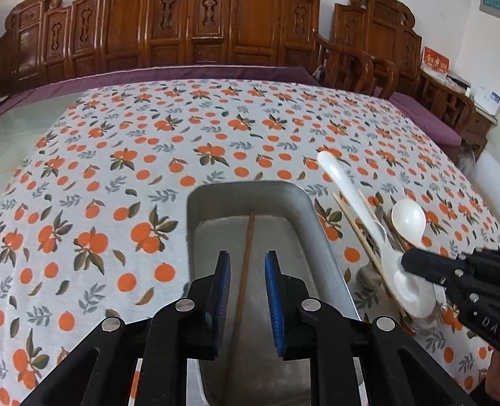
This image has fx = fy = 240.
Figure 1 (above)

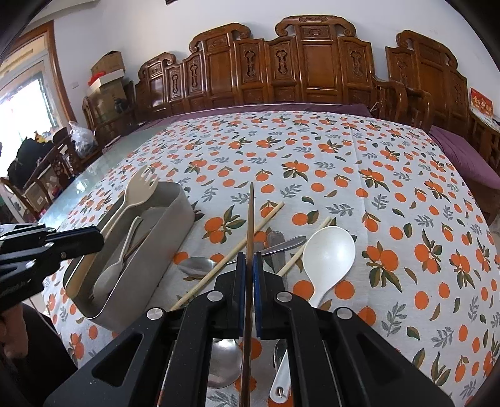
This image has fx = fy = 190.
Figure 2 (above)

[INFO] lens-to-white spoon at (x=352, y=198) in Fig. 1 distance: 174 mm.
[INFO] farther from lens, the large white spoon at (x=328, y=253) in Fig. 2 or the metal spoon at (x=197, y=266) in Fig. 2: The metal spoon.
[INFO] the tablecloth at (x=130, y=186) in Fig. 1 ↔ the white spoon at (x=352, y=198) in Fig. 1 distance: 272 mm.
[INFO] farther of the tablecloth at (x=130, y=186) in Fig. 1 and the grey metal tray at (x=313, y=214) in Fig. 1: The tablecloth.
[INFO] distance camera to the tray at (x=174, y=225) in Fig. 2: 223 mm.
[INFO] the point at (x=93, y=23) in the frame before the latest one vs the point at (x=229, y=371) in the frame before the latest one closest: The point at (x=229, y=371) in the frame before the latest one.
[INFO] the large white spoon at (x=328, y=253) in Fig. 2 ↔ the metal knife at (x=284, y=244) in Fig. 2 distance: 53 mm.
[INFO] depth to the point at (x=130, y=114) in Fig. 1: 440 mm.
